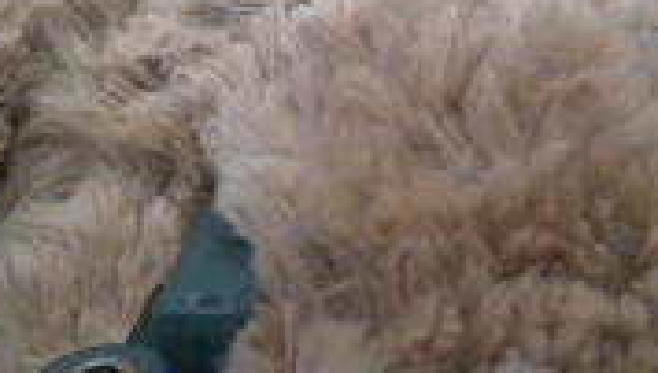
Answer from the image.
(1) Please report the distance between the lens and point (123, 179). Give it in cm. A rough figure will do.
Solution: 11 centimeters
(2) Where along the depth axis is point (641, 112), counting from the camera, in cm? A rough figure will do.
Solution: 8 centimeters
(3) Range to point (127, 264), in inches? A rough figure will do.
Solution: 4 inches
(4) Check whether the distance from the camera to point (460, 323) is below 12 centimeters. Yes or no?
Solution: yes
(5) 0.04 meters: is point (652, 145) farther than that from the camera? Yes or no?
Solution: yes
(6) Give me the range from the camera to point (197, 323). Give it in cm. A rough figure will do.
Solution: 8 centimeters
